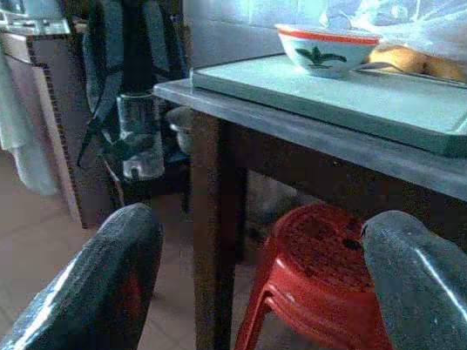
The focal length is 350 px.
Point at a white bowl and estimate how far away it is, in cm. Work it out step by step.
Pixel: (327, 49)
Opposite edges: (282, 47), (369, 58)
Apparent size = √((369 - 282)² + (58 - 47)²) = 88 px
Physical size ≈ 12.2 cm
Depth = focal length × physical size / apparent size = 350 × 12.2 / 88 = 48.5 cm
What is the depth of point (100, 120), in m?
0.957
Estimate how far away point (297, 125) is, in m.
0.378
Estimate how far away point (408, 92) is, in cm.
43.5
